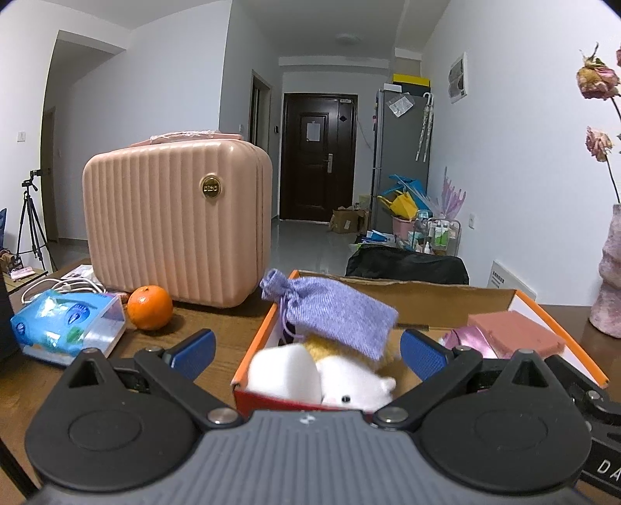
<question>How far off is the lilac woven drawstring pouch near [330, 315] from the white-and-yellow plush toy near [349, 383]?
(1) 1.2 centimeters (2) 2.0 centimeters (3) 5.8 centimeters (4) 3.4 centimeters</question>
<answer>3</answer>
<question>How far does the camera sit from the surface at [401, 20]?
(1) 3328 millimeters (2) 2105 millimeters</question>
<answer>2</answer>
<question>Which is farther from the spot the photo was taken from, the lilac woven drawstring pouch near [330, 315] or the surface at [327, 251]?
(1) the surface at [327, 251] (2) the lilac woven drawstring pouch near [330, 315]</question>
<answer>1</answer>
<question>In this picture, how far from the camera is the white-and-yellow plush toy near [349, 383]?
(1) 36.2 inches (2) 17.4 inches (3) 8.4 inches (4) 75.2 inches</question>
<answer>3</answer>
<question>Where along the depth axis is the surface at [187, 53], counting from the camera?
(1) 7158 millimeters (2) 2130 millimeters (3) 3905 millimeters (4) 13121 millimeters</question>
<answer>2</answer>
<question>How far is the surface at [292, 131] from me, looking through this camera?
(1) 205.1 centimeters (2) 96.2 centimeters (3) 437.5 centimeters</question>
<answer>3</answer>
